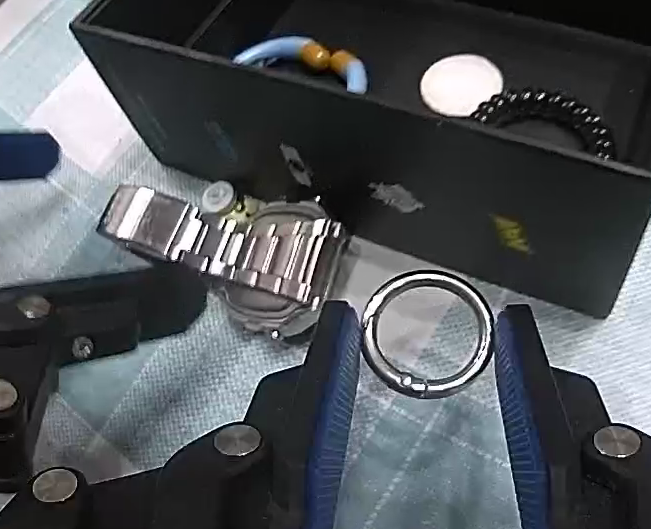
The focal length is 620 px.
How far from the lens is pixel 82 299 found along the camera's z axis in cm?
12.5

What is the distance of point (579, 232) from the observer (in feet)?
0.436

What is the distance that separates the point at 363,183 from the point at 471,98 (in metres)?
0.071

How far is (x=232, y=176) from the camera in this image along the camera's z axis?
0.205m

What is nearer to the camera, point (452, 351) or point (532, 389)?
point (532, 389)

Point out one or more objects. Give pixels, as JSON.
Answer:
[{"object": "silver ring", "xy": [428, 335]}]

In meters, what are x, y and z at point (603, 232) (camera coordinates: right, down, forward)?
(0.062, -0.006, 0.128)

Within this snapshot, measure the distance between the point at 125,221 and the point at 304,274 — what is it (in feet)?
0.221

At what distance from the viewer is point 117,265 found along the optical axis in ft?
0.710

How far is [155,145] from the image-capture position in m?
0.218

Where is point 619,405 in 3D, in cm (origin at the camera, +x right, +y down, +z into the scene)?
(7.9, 4.2, 15.4)

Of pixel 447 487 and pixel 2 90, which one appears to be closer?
pixel 447 487

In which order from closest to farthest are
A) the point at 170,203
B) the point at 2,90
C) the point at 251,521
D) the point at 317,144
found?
the point at 251,521 < the point at 317,144 < the point at 170,203 < the point at 2,90

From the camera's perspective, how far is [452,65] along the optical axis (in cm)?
21.6

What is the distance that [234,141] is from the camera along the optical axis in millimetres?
181

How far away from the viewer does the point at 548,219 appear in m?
0.134

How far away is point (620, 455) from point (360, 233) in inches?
5.05

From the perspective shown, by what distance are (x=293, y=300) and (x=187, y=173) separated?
85 mm
